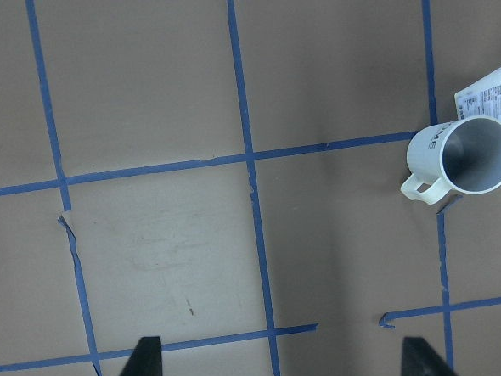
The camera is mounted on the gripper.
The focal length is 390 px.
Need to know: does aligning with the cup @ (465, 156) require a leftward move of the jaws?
No.
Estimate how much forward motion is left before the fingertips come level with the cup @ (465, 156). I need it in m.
Around 0.351 meters.
